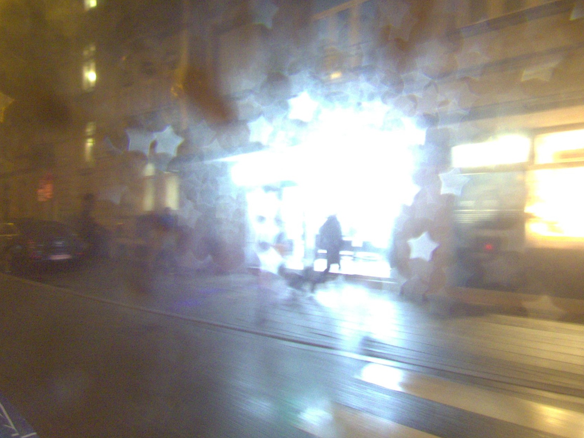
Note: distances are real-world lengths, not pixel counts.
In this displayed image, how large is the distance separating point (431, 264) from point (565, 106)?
131 inches

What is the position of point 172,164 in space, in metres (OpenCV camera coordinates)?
(-3.44, -1.54, 10.66)

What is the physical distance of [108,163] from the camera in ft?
49.4

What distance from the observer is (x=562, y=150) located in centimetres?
604

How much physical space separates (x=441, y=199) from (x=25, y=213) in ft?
75.0

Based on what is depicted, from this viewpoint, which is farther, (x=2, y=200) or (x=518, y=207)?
(x=2, y=200)

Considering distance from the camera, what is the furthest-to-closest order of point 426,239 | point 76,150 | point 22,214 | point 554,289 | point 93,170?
point 22,214 → point 76,150 → point 93,170 → point 426,239 → point 554,289

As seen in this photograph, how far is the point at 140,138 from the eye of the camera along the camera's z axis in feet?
41.9

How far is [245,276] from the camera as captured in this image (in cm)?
995

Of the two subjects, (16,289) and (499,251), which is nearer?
(499,251)

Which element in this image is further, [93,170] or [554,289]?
[93,170]

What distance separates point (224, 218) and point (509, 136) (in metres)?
7.29

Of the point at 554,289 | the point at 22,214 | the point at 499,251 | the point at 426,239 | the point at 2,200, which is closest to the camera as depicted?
the point at 554,289

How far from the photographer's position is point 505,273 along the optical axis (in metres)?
6.47

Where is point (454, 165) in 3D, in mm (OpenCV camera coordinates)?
(3057, -979, 6985)

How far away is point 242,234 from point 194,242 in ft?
6.94

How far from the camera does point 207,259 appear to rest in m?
11.9

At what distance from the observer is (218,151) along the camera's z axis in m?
9.20

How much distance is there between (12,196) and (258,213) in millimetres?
19179

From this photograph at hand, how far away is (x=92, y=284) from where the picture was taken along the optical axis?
29.5 ft

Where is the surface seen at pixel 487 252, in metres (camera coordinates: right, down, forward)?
(3.51, 0.58, 6.63)

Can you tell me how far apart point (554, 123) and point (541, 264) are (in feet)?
7.43

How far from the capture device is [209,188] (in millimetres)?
11200
